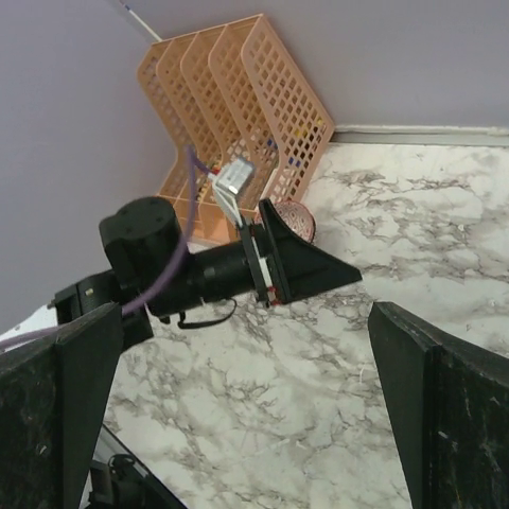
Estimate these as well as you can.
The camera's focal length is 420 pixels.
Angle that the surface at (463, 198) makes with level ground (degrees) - 0 deg
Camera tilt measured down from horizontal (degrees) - 44 deg
